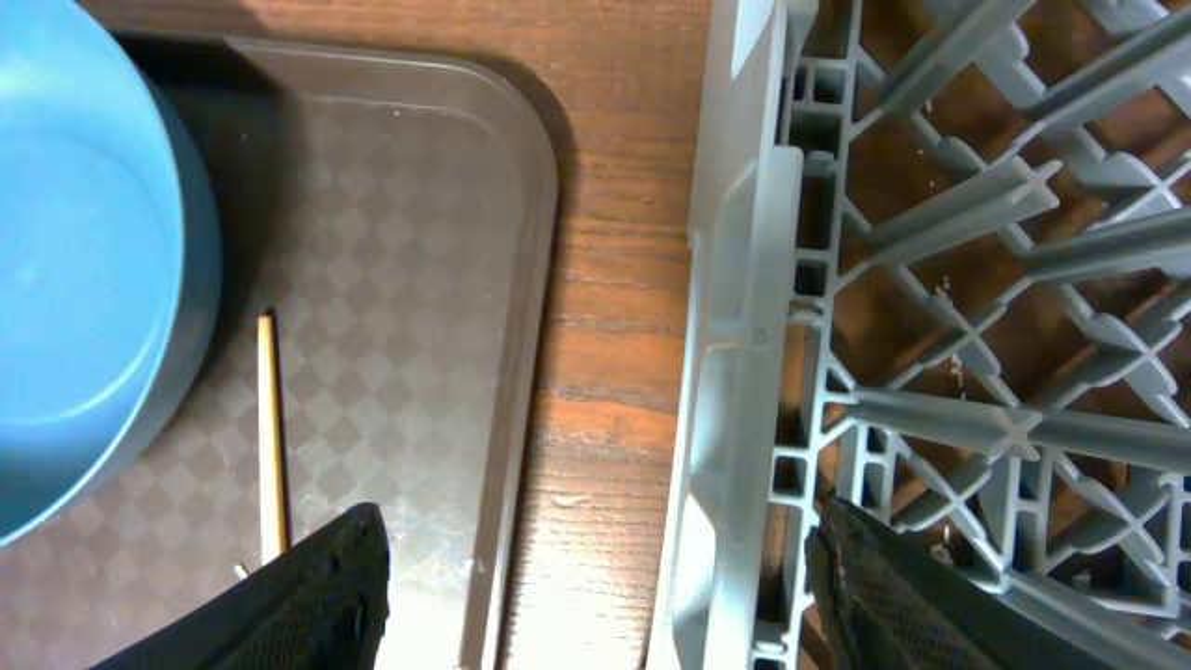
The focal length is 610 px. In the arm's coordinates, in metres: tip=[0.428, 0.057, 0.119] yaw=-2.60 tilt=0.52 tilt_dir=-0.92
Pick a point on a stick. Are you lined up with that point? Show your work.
Stick: pixel (274, 533)
Where the gripper would land: (613, 457)
Gap right in the picture ≈ -0.127 m
Gap up in the picture ≈ -0.030 m
Picture right, in the arm's axes = (cos(yaw), sin(yaw)) = (cos(-2.60), sin(-2.60)) = (-0.857, -0.516)
Picture up, in the arm's axes = (-sin(yaw), cos(yaw)) = (0.516, -0.857)
Move = gap right · picture right + gap up · picture up = -0.127 · (-0.857, -0.516) + (-0.030) · (0.516, -0.857) = (0.093, 0.091) m
Goal = tip + move = (0.428, 0.057) + (0.093, 0.091) = (0.521, 0.148) m
Length of the move = √(0.093² + 0.091²) = 0.130 m
Lined up (within 0.02 m)? 0.130 ≥ 0.02, so no
